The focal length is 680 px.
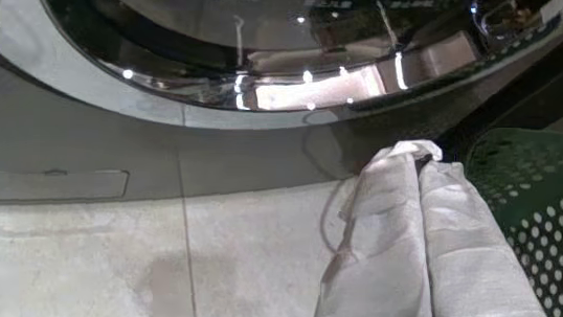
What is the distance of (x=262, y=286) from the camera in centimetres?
101.5

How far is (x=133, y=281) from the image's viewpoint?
38.09 inches

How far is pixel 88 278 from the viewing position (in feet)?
3.128

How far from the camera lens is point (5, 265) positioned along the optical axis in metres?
0.931

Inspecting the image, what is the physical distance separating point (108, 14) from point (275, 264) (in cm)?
59.6

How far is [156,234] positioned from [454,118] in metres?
0.455

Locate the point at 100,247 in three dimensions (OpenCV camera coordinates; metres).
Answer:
(-0.249, 0.125, 0.975)

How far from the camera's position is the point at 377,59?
0.687 m

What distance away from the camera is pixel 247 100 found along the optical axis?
2.252 ft

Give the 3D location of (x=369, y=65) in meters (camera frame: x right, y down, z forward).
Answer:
(0.090, -0.094, 0.691)

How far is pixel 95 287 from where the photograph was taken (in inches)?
37.44

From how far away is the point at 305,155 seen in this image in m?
0.896

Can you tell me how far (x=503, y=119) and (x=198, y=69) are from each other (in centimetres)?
47.0

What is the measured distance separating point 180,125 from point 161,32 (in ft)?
0.531

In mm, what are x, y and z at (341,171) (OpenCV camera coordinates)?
(91, 19, 1017)

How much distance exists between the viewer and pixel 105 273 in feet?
3.156
